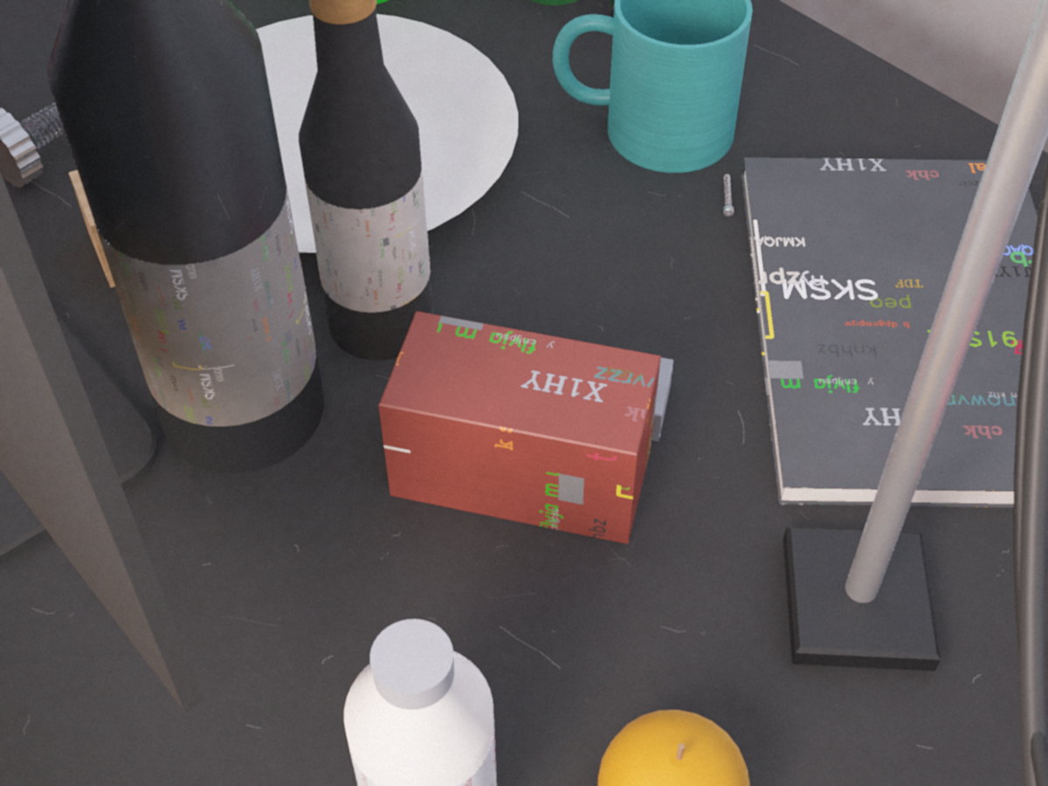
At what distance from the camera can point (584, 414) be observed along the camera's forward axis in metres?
0.663

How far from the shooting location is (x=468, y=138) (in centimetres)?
88.7

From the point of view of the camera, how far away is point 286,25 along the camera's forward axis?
3.078 feet

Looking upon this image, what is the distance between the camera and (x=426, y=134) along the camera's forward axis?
89.9 cm

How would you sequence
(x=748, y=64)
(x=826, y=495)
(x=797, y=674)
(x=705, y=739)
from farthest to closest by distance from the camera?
(x=748, y=64)
(x=826, y=495)
(x=797, y=674)
(x=705, y=739)

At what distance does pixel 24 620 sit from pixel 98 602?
0.036m

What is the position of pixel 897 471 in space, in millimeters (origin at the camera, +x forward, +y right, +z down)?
(589, 157, 33)

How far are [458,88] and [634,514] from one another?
0.342m

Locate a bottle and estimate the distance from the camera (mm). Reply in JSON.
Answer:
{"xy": [420, 713], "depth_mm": 512}

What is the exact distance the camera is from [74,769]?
0.631 m

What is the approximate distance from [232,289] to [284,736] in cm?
20.5

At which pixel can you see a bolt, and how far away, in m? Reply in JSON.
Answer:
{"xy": [727, 196], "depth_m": 0.860}

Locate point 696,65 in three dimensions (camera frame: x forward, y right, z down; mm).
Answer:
(818, 101, -191)

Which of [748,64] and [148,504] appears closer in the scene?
[148,504]

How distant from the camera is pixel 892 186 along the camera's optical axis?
0.851 metres

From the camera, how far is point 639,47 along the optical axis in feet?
2.691

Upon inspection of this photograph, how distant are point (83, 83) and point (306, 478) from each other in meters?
0.252

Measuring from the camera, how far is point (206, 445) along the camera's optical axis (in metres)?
0.719
